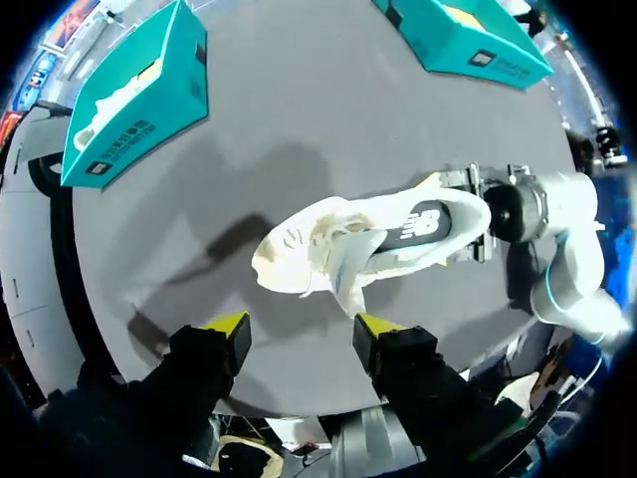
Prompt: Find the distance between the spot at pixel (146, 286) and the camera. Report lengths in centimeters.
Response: Approx. 33.3 cm

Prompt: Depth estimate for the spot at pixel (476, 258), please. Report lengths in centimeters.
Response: Approx. 21.4 cm

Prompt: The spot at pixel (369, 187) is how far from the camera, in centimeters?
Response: Approx. 28.3 cm

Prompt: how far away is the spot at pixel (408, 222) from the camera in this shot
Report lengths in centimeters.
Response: Approx. 24.4 cm

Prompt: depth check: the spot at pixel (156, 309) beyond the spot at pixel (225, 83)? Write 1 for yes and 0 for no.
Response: 1

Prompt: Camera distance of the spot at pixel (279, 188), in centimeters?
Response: Approx. 29.4 cm

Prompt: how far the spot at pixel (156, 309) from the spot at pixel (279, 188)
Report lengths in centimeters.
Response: Approx. 35.4 cm

